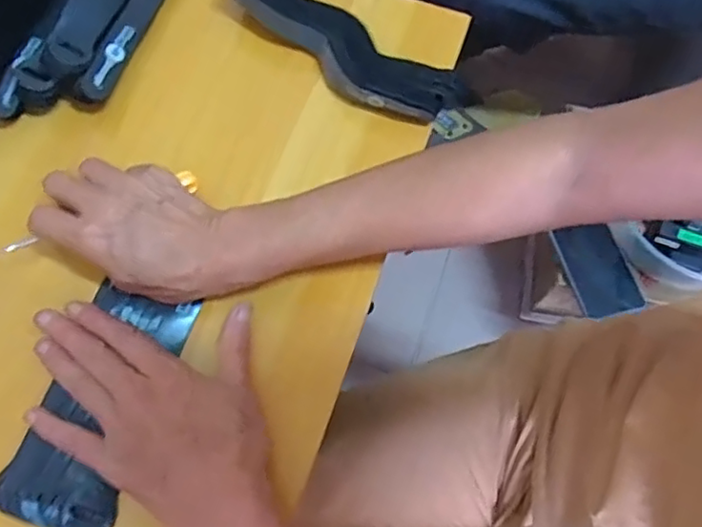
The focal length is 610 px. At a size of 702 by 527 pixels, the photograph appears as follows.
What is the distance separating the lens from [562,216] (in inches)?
13.23

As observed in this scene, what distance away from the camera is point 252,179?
0.50 m

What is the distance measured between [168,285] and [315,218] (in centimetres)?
9.8

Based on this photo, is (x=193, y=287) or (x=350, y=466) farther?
(x=350, y=466)

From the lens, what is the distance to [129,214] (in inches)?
13.77

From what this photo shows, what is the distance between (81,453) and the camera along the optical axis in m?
0.34

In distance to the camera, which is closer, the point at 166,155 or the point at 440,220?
the point at 440,220

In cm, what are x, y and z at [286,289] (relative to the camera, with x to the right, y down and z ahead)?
(-4.4, 1.7, 41.1)

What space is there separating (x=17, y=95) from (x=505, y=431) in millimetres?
424

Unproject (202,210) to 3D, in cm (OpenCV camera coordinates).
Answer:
(-9.2, -3.3, 37.4)

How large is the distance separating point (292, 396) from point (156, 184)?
0.507ft

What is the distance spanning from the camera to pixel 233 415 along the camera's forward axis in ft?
1.11

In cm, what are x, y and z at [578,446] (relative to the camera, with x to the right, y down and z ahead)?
(14.3, 11.5, 38.7)

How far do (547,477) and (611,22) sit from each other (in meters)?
0.57

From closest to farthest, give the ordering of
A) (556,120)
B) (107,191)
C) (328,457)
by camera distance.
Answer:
(556,120) < (107,191) < (328,457)

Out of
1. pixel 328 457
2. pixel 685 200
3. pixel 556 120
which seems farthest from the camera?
pixel 328 457

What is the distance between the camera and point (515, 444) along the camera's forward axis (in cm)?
45.2

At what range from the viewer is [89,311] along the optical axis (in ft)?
1.22

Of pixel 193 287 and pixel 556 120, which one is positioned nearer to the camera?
pixel 556 120

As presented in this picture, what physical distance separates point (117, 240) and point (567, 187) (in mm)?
253

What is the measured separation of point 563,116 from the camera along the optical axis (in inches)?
12.73

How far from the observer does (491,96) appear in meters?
1.05

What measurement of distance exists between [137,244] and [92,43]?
17.2cm
